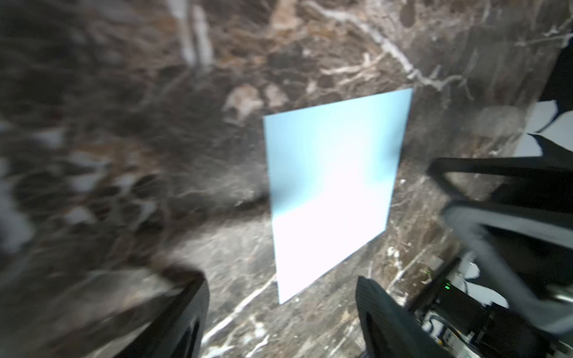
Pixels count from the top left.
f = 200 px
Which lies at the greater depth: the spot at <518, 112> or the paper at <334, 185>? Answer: The spot at <518, 112>
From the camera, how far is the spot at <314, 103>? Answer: About 9.8 cm
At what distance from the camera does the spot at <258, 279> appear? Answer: About 11.6 cm
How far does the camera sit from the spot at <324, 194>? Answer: About 12.5 cm
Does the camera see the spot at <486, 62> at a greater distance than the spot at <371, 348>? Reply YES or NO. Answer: YES
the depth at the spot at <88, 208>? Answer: About 6.1 cm
